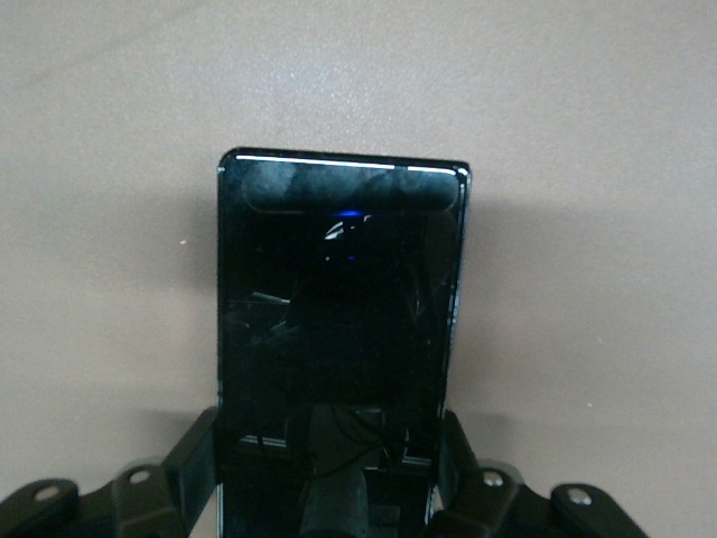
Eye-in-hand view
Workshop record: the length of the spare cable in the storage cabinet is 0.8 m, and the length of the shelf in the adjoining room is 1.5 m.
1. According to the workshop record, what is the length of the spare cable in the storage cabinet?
It is 0.8 m.
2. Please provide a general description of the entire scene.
A dark, glossy object resembling a smartphone stands out against a plain, pale beige surface. Black gripper fingers with visible metal fasteners extend from the lower left and lower right towards its sides. Faint reflections are visible on its shiny face.
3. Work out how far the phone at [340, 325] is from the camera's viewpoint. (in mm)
124
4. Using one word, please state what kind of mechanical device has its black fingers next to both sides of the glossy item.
Gripper
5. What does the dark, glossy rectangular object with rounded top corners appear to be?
It appears to be a smartphone.
